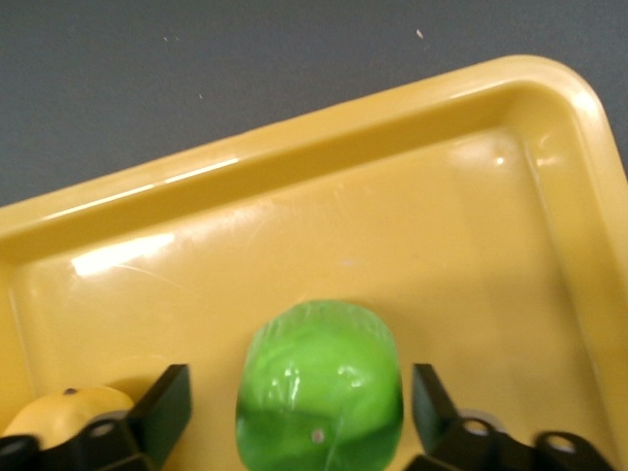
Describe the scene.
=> A yellow tray with raised edges sits on a dark surface dotted with a few pale specks. Inside it are a shiny green rounded object and, at the lower left, a yellow rounded object. Two black gripper fingers reach in from the bottom of the view.
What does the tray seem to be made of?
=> The tray seems to be made of smooth, shiny plastic.
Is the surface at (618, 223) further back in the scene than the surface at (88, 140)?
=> No.
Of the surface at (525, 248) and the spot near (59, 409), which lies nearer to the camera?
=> spot near (59, 409)
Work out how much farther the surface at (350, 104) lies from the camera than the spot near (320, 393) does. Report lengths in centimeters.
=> 5.3
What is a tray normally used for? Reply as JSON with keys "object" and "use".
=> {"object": "tray", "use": "holding or carrying items"}
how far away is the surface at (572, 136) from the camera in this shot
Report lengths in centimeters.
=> 17.8
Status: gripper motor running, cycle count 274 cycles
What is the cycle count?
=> The cycle count is 274 cycles.
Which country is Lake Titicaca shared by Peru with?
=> Peru shares Lake Titicaca with Bolivia.
